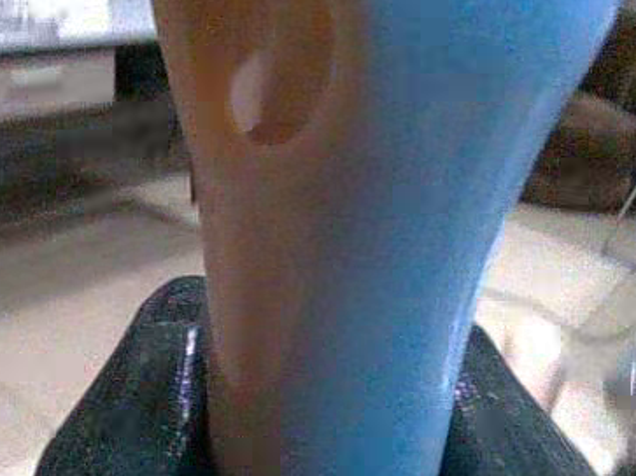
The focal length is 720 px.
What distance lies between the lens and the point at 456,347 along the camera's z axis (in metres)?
0.058

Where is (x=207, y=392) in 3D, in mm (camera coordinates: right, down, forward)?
(-10, 15, 67)

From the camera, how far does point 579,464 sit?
0.066m

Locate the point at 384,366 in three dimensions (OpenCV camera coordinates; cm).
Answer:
(0.5, 1.0, 5.4)

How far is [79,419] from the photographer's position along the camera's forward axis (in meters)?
0.067

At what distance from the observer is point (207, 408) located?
0.066 meters

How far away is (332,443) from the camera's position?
0.056m

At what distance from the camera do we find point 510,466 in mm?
64

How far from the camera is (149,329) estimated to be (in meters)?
0.072

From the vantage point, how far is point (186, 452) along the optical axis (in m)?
0.063

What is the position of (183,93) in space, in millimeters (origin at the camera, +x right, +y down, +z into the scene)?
(-11, -12, 58)

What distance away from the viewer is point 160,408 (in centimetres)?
6.5
